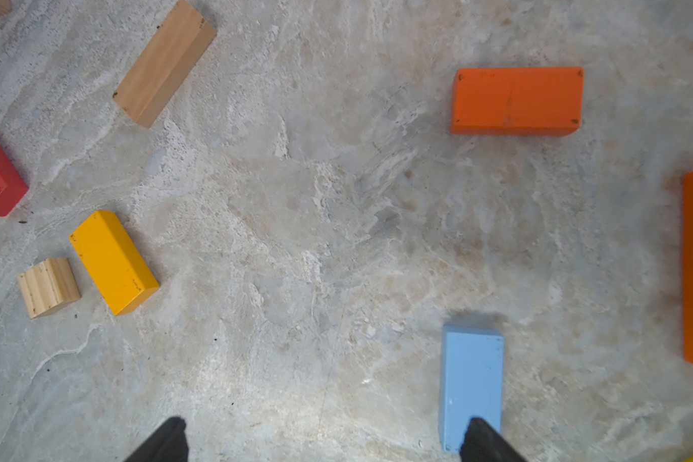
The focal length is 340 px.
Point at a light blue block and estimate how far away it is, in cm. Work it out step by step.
Position in the image: (473, 375)
Edge pixels: (441, 388), (502, 390)
Apparent span = √((502 − 441)² + (390 − 388)²) = 61 px
Real span ≈ 3.2 cm
Distance from the camera = focal length × real span / apparent span = 340 × 3.2 / 61 = 17.8 cm
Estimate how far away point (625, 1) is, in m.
0.185
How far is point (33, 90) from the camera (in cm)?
24.9
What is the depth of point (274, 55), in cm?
21.8
